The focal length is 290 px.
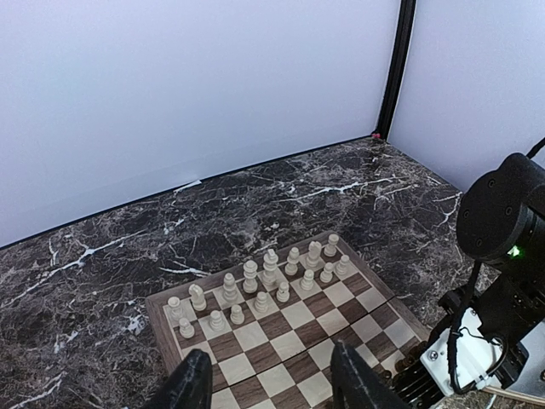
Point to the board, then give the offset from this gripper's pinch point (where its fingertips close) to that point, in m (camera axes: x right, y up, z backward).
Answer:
(153,311), offset (-0.135, -0.071, -0.223)

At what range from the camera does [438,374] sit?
14.4 cm

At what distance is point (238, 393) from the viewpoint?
248mm

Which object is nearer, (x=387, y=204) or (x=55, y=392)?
(x=55, y=392)

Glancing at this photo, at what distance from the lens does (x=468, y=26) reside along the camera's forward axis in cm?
48.0

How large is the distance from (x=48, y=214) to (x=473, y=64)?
964 millimetres

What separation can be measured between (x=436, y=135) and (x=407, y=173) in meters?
0.175

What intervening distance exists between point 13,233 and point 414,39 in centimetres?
103.4

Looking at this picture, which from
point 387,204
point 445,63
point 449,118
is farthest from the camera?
point 449,118

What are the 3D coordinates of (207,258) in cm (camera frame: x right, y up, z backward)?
(-8.5, -7.7, -41.6)

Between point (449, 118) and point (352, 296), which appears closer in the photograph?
point (352, 296)

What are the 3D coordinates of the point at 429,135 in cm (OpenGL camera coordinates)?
(44.8, 19.3, -69.7)

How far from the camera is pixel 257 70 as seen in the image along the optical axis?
0.517 meters

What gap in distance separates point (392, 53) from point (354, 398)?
0.834m

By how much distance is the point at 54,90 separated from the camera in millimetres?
341

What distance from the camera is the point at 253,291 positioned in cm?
34.7

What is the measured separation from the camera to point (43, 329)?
29.2 cm

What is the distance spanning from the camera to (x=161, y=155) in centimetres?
51.5
